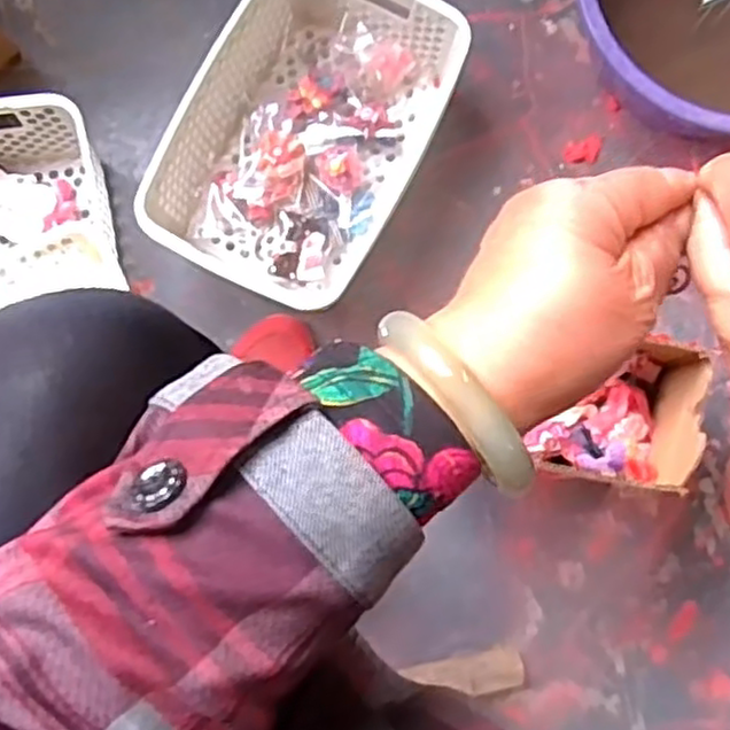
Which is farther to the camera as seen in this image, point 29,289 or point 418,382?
point 29,289

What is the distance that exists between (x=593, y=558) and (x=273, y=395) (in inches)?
22.35

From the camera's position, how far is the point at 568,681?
0.731 meters

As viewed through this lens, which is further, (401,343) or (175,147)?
(175,147)

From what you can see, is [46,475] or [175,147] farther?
[175,147]

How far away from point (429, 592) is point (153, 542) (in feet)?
1.727

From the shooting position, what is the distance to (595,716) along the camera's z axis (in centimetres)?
71.8

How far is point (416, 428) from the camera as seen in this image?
249 mm

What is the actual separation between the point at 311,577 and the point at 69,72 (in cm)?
71.4

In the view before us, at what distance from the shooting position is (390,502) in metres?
0.244

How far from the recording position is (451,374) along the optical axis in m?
0.255

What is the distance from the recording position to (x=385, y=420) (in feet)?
0.817

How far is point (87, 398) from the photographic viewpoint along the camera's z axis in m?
0.285

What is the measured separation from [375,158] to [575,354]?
1.779ft

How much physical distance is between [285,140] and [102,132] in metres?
0.201

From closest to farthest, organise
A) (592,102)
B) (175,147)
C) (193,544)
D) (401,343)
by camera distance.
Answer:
(193,544)
(401,343)
(175,147)
(592,102)

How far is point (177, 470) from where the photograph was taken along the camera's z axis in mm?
245

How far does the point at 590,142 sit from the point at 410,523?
0.619 m

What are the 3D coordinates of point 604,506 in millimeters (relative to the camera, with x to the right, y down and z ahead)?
(218, 128, 740)

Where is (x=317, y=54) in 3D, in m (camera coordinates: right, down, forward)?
(-0.047, -0.308, 0.780)

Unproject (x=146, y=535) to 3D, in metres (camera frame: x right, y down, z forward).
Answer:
(-0.064, 0.049, 0.240)

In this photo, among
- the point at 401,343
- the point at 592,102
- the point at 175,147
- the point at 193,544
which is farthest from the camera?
the point at 592,102

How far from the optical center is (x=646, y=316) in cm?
26.1
